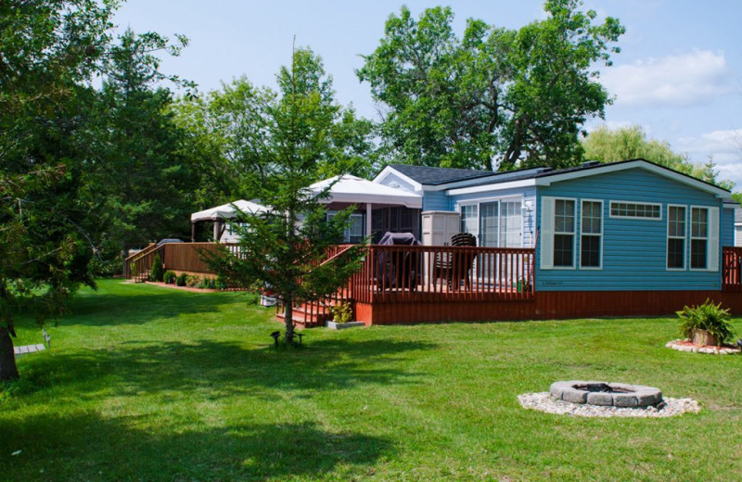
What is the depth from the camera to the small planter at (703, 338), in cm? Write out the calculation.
Edge pixels: (691, 340), (717, 339)
Physical size across the view ≈ 36.8 cm
Size in pixels = √((717 - 691)² + (340 - 339)²) = 26 px
Focal length ≈ 640 px
Distance = focal length · physical size / size in pixels = 640 · 36.8 / 26 = 905.8 cm
